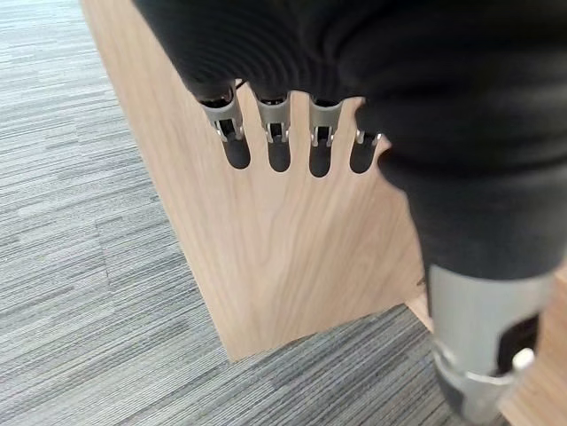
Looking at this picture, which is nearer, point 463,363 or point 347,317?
point 463,363

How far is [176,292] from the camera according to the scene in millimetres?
523

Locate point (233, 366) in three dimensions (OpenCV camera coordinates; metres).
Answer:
(-0.091, 0.223, 0.450)

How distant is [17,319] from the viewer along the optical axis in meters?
0.466

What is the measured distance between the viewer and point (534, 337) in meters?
0.081

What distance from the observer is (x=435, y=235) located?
6.7 centimetres

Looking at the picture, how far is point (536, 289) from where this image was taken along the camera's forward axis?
0.216 ft

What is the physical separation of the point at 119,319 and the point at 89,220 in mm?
256

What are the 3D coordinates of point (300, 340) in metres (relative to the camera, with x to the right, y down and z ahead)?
(0.020, 0.195, 0.485)

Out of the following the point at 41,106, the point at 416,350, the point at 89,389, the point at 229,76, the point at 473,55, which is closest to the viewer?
the point at 473,55

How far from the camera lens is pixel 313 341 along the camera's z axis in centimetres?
48.6

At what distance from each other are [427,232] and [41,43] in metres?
1.655

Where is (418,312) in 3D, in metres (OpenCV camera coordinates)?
(0.249, 0.161, 0.533)

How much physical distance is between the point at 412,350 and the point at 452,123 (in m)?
0.544

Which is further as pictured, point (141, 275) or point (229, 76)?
point (141, 275)

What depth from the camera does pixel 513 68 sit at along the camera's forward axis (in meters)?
0.042

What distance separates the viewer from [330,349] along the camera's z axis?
481mm

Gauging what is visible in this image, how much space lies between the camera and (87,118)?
82.7 centimetres

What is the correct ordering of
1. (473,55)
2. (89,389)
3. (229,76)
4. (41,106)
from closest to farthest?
(473,55), (229,76), (89,389), (41,106)

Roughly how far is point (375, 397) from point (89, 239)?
620mm

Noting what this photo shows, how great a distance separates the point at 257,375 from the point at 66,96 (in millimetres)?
1040

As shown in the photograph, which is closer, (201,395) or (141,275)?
(201,395)

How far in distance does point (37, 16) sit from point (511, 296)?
2.026 m
